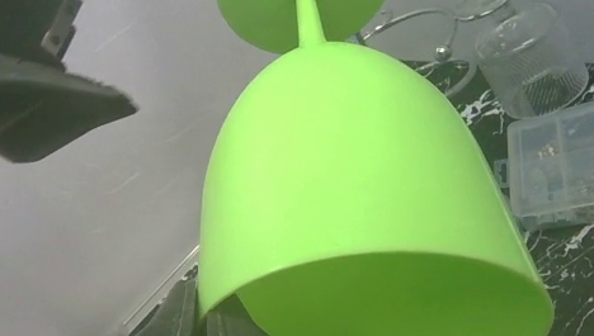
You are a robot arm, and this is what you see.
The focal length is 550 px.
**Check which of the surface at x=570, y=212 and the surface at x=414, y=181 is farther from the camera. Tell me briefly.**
Farther: the surface at x=570, y=212

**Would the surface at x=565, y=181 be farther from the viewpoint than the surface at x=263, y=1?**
Yes.

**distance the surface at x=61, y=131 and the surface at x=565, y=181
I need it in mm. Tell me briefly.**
My estimate is 517 mm.

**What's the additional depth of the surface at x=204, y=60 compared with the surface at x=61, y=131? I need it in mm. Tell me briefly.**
Around 681 mm, I think.

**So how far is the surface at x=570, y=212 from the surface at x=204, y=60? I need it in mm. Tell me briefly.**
My estimate is 584 mm.

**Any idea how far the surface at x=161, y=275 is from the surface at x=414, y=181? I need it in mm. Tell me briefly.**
About 902 mm, straight-line.

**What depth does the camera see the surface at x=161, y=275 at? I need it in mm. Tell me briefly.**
956 mm, roughly.

